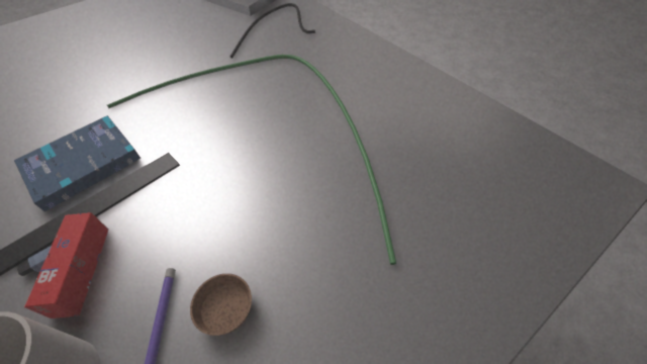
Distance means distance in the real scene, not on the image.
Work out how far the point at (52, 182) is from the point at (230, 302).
27.3 cm

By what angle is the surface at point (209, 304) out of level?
1°

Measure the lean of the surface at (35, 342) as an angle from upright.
2°

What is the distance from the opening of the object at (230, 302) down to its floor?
1.3 cm

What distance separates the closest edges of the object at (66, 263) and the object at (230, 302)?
11.2 cm

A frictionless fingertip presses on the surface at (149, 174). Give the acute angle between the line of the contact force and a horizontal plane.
89°

